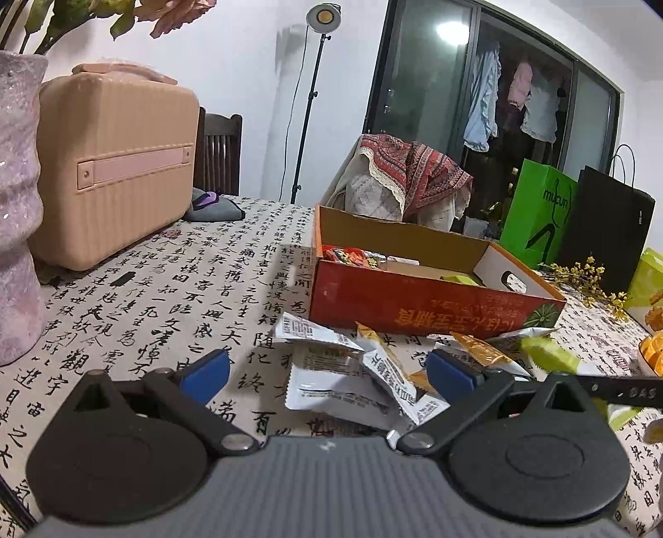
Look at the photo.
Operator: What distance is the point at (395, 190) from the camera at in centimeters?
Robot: Around 117.1 cm
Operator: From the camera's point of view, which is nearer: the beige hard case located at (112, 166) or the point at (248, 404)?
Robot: The point at (248, 404)
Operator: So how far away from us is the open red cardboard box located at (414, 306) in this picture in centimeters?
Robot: Around 29.9 cm
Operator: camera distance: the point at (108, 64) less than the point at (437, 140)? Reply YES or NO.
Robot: YES
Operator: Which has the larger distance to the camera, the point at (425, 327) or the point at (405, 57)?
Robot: The point at (405, 57)
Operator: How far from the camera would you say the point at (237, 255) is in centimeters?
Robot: Around 42.0 cm
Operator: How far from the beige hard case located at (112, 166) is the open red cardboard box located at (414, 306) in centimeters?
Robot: Around 37.2 cm
